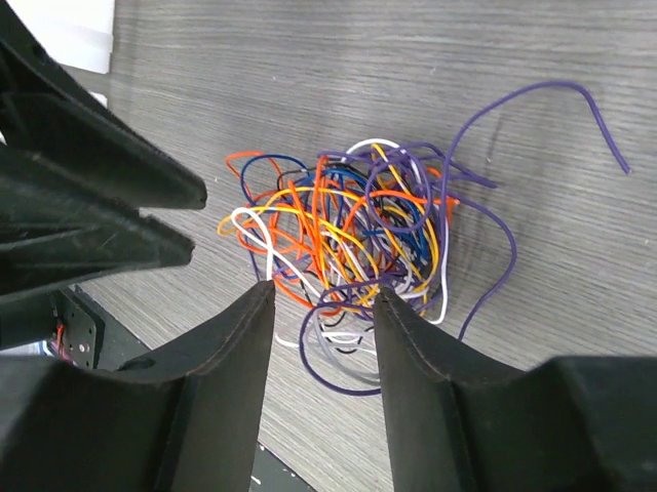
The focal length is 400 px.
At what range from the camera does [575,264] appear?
16.9cm

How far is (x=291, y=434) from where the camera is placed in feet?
0.901

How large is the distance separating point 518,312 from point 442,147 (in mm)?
86

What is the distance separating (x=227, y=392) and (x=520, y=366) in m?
0.154

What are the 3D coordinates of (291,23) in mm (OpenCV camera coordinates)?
(-24, -135, 243)

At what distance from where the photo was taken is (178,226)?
32.6 centimetres

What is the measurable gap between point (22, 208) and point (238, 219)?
0.156 meters

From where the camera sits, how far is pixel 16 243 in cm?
13.7

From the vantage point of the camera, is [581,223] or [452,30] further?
[452,30]

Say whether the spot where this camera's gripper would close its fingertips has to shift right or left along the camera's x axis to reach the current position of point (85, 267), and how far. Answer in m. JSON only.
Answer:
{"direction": "left", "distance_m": 0.093}

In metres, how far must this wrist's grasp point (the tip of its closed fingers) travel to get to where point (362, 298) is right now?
0.046

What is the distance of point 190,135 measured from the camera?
0.306 meters

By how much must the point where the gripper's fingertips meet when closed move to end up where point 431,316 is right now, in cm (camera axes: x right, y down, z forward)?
(5.5, 1.8, 5.6)

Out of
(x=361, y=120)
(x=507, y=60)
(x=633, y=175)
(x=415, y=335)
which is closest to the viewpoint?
(x=415, y=335)

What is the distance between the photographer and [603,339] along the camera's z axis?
166mm

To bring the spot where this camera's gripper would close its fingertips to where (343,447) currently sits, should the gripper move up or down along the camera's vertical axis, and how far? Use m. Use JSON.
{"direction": "down", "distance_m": 0.108}

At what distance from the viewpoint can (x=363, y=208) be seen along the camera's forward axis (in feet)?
0.603

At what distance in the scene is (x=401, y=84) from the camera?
0.206 m

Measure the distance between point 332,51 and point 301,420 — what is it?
233 millimetres

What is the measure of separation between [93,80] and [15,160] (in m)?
0.313

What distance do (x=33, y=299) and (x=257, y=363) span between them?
43.6 cm

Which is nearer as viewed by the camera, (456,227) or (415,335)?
(415,335)

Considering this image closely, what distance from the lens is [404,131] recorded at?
20.7 centimetres

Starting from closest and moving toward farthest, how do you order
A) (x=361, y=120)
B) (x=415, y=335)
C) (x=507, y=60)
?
(x=415, y=335) → (x=507, y=60) → (x=361, y=120)

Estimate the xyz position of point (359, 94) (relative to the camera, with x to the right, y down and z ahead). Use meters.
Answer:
(0.016, -0.083, 0.220)

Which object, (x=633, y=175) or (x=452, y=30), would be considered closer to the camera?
(x=633, y=175)

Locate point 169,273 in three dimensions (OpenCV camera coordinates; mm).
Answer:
(-135, 23, 338)
